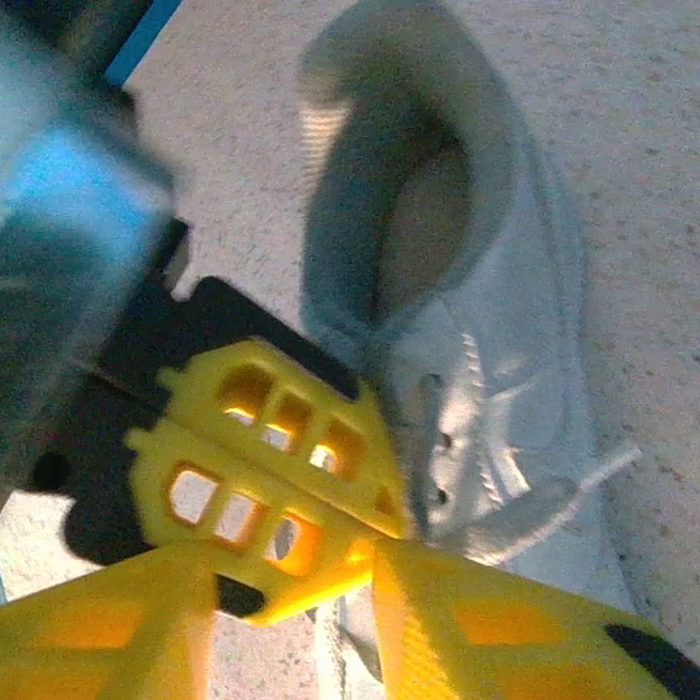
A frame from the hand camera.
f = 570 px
Question: What's the left/right, up/down, in/out move that gets the jaws onto the shoe @ 400,219?
Answer: The hand-frame displacement from the fingertips to the shoe @ 400,219 is 4 cm right, 3 cm up and 12 cm forward.

